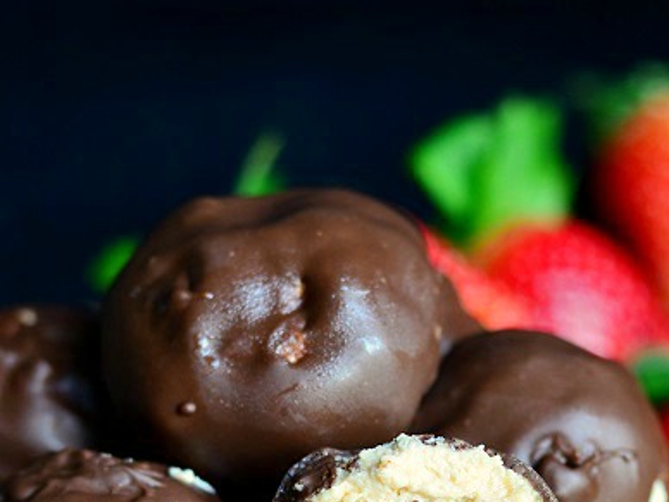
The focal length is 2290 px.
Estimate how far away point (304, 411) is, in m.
0.233
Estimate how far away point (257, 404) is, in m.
0.233
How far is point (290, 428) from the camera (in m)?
0.234
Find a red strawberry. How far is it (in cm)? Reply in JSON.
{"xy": [537, 233], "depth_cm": 34.9}
